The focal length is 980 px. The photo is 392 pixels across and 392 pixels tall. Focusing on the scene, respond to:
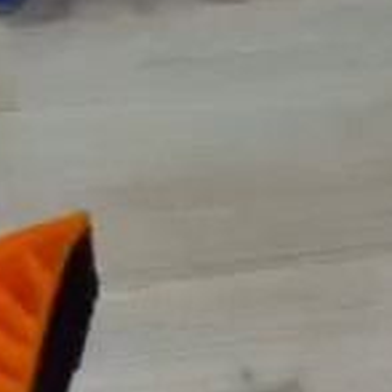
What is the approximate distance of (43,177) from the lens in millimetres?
454

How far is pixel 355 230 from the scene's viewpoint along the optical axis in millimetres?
429

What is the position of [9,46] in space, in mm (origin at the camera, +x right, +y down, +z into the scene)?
(-88, -72, 481)

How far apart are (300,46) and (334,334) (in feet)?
0.465

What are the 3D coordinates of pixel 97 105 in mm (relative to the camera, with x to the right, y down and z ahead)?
(-45, -42, 465)

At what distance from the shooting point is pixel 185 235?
1.432 feet

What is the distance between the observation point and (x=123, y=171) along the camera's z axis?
451 millimetres

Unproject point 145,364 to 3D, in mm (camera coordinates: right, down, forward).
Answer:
(-21, 71, 418)

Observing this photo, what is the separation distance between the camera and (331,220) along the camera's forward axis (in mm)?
432

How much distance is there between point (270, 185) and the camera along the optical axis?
44.1cm

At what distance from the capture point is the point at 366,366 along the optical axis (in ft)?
1.333

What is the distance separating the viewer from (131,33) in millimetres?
477

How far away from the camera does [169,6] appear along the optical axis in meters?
0.481
